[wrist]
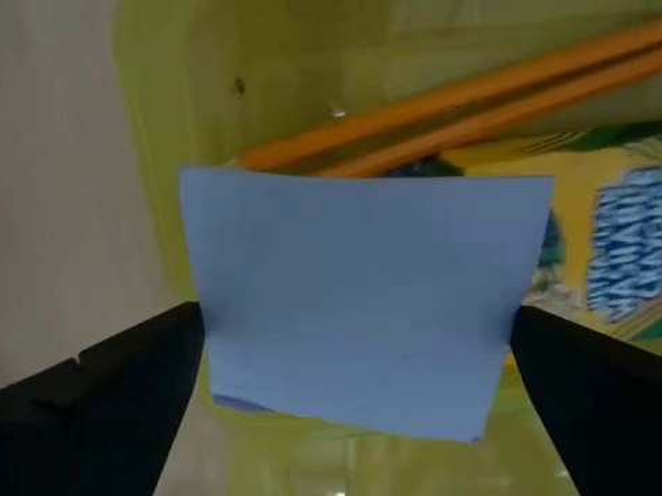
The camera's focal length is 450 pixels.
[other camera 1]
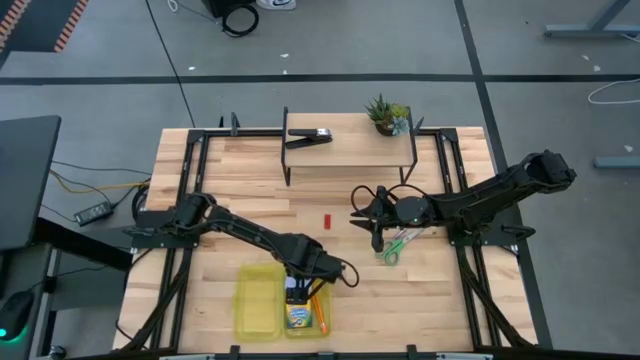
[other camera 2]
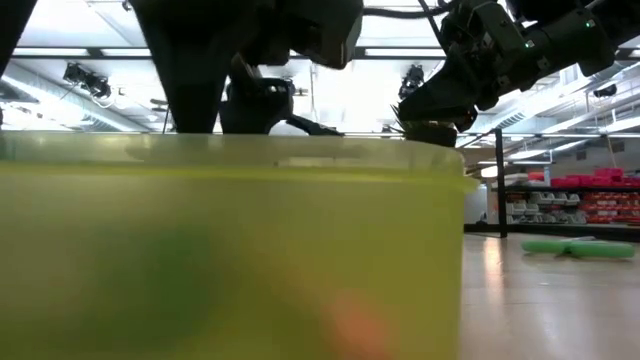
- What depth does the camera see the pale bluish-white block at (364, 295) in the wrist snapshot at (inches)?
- 4.1 in
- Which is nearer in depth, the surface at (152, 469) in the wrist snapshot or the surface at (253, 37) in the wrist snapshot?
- the surface at (152, 469) in the wrist snapshot
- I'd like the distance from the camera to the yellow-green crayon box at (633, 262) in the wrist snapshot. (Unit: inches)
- 5.9 in
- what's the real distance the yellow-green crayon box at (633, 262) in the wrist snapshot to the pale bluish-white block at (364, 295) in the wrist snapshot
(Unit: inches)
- 4.1 in
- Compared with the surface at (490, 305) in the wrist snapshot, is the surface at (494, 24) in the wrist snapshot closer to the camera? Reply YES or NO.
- NO
